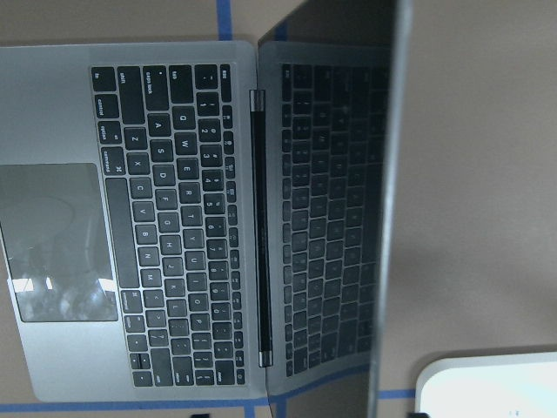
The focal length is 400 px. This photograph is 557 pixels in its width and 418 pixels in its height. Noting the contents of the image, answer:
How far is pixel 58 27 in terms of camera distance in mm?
281

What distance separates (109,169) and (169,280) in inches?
3.86

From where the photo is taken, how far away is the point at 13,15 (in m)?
0.281

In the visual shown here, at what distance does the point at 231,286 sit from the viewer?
12.83 inches

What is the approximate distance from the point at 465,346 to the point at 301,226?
0.185 meters

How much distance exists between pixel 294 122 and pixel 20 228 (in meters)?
0.229

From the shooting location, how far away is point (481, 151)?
30.6 cm

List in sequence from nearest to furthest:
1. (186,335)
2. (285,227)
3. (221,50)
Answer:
1. (221,50)
2. (285,227)
3. (186,335)

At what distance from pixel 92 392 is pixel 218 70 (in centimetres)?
30.0

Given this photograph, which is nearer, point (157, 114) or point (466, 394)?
point (157, 114)

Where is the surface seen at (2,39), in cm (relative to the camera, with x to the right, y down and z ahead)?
(-19.6, -12.1, 28.4)

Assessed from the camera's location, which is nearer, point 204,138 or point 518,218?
point 204,138

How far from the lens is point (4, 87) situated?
0.288 m

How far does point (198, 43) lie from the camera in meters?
0.279

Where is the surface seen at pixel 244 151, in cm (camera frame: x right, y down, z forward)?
(-2.5, -4.3, 29.5)

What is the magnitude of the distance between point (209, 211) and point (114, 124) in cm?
9.1

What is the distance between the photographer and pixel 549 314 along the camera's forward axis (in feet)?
1.125

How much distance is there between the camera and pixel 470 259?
330 mm

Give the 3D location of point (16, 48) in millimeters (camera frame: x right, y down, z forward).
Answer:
(-185, -114, 283)

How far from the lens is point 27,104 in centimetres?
28.9

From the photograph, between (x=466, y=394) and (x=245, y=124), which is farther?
(x=466, y=394)

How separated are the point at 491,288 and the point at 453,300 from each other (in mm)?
32

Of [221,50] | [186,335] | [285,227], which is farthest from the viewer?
[186,335]
